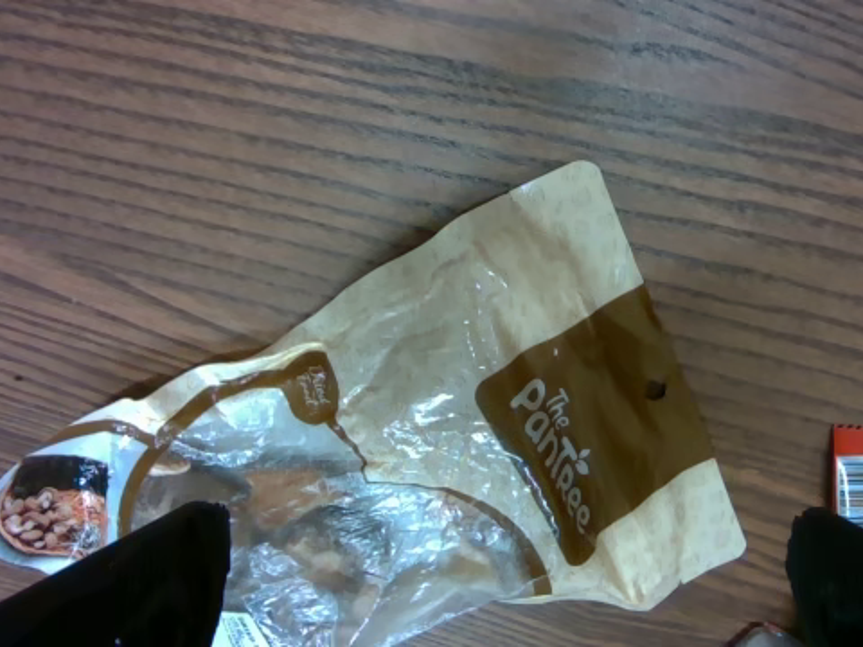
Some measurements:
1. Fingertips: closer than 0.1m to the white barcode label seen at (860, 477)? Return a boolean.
False
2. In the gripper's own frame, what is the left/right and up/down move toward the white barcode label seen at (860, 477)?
0.119m right, 0.060m down
